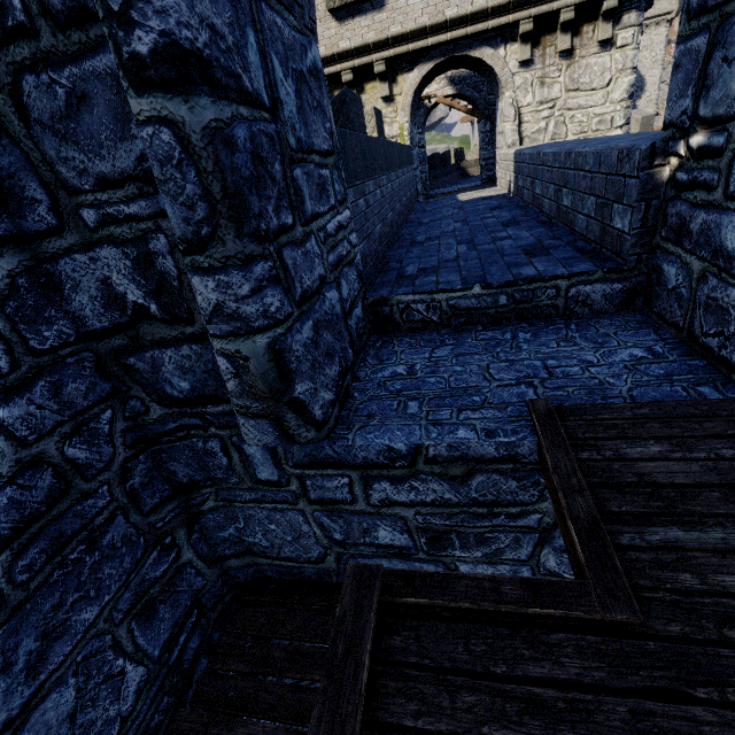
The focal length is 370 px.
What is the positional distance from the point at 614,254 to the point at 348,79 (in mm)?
10909

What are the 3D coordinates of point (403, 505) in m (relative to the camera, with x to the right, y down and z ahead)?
(0.29, 1.12, 2.96)

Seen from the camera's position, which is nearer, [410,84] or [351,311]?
[351,311]

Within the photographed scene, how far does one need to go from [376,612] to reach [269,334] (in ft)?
4.90

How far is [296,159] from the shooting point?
253 centimetres

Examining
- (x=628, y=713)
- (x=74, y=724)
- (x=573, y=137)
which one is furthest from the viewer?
(x=573, y=137)

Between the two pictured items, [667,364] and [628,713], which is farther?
[667,364]

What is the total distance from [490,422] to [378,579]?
55.4 inches

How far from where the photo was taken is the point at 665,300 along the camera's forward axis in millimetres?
3250

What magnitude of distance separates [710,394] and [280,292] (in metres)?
2.92

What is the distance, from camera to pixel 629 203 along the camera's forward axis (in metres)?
3.37

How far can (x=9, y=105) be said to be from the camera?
6.43ft

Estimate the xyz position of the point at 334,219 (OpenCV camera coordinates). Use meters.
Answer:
(-0.29, -1.31, 3.27)

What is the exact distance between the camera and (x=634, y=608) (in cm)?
144

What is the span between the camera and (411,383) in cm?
331

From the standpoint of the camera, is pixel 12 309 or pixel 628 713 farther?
pixel 12 309

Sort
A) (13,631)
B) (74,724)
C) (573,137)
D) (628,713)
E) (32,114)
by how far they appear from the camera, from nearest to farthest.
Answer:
(628,713) < (32,114) < (13,631) < (74,724) < (573,137)

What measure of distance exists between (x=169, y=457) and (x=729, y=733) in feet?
11.2

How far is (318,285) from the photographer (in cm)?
276

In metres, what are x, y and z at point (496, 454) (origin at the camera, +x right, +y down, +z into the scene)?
(0.89, 0.60, 2.54)

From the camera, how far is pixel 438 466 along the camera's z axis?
269 cm

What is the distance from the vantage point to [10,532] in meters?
2.15

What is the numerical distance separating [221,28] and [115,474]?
9.58 feet
